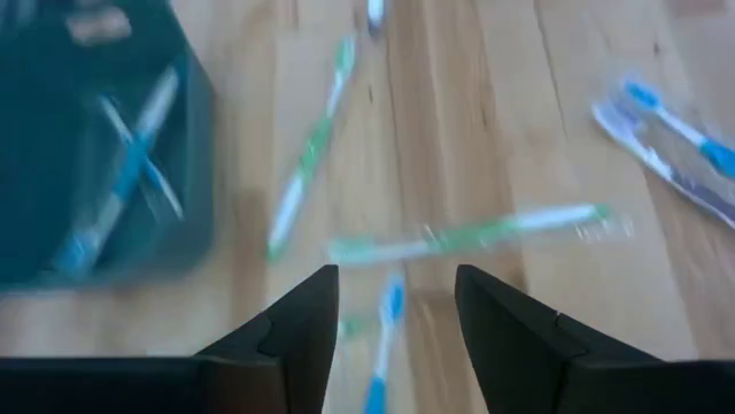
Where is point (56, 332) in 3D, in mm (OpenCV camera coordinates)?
(-231, 90, 272)

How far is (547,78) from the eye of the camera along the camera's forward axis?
278mm

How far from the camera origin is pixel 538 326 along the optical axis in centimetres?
6.9

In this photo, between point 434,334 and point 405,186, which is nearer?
point 434,334

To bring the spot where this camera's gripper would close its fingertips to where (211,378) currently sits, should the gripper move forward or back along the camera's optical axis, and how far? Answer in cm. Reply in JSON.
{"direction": "back", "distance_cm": 7.6}

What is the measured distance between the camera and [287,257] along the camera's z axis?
0.265 m

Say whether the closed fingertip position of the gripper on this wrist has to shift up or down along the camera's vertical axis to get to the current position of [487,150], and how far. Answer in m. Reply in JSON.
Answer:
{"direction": "up", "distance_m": 0.063}

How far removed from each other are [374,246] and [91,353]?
217 millimetres

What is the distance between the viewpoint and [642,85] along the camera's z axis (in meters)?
0.264

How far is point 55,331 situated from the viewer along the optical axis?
10.72 inches

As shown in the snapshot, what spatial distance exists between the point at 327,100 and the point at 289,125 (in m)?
0.037

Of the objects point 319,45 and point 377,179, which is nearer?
point 377,179

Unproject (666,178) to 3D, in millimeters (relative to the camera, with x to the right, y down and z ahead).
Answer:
(195, -21, 242)

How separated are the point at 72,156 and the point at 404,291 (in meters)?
0.286

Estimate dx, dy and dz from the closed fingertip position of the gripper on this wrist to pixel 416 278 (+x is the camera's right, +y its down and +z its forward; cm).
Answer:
(2.1, 2.6, 13.8)

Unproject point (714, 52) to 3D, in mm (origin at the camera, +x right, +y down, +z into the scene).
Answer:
(247, -113, 264)

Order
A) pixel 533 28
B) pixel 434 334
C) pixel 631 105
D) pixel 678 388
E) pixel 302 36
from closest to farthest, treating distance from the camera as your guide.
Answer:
1. pixel 678 388
2. pixel 434 334
3. pixel 631 105
4. pixel 533 28
5. pixel 302 36

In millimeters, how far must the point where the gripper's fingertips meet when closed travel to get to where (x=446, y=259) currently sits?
146

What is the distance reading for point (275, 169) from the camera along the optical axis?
0.945 feet

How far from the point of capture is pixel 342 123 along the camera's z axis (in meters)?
0.291

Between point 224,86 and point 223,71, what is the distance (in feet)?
0.051

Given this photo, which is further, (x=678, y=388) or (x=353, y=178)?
(x=353, y=178)

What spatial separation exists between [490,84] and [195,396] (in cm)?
29.4

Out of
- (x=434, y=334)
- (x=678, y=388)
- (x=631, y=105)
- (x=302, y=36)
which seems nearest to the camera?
(x=678, y=388)

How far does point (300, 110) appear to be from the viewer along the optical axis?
0.987 feet

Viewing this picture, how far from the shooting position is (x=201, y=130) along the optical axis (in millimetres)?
277

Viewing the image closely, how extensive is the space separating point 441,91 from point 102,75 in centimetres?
28.5
